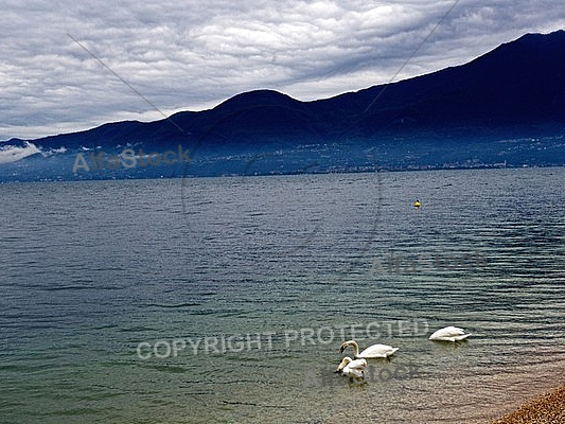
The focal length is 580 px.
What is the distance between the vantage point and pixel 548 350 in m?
19.9

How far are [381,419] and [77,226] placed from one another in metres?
65.2

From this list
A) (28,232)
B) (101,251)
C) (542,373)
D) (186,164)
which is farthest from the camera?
(28,232)

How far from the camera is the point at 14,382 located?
61.2 feet

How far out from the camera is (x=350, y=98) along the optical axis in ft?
177

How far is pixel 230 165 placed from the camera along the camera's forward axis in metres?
33.3

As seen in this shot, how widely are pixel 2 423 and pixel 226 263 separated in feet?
83.2

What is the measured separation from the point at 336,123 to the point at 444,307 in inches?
498

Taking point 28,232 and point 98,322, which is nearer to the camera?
point 98,322

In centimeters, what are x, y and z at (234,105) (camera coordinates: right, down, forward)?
(-253, -565, 3053)

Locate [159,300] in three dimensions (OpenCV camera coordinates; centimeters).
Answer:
(-630, 453, 2948)

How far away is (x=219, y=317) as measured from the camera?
25.7 metres

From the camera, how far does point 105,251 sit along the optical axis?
160 feet

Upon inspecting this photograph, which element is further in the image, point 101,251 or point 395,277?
point 101,251

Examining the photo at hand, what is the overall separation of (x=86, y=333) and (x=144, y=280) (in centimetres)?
1146

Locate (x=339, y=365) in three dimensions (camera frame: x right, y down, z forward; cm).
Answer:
(188, 504, 1897)

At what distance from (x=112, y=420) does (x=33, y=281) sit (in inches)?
879

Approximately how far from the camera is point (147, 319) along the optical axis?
25.7m

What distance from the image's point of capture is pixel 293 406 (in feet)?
53.0

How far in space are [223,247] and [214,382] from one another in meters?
31.2

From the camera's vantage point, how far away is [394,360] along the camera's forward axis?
767 inches

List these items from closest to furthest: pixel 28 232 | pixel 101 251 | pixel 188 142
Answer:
1. pixel 188 142
2. pixel 101 251
3. pixel 28 232
